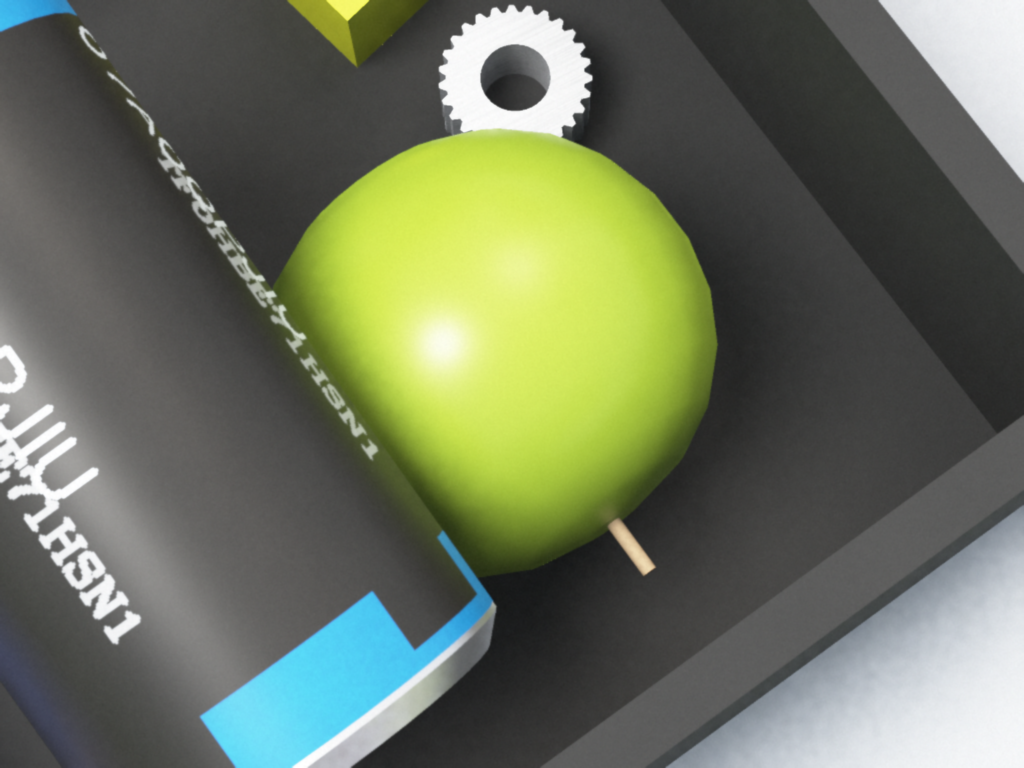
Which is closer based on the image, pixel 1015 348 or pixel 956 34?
pixel 1015 348

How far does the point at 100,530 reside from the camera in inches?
13.80

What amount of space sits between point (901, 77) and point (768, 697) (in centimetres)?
11.9

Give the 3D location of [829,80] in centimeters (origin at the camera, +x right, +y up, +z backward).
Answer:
(5.2, 5.0, -42.3)

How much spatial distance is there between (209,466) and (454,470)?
0.181 ft

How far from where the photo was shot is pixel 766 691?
44.7cm

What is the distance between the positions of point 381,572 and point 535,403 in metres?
0.046

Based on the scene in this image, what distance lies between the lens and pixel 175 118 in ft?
1.574

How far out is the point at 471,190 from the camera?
40.2cm

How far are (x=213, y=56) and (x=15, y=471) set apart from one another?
5.93 inches

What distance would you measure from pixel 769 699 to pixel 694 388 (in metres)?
0.073

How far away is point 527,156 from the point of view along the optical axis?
0.410 m

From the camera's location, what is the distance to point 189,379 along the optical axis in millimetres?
356

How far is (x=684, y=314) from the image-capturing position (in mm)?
410

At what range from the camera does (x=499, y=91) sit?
48.0 centimetres

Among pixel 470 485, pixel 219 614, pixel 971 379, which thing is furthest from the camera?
pixel 971 379

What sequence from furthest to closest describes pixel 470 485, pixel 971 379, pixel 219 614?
pixel 971 379, pixel 470 485, pixel 219 614

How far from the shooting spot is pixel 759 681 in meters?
0.385

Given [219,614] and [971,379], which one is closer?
[219,614]

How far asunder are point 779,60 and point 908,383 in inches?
2.64

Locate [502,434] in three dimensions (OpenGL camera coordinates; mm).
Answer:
(-1, -8, -395)

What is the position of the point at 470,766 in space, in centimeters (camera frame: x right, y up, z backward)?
(-0.7, -6.8, -45.4)

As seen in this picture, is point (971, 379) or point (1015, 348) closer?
point (1015, 348)
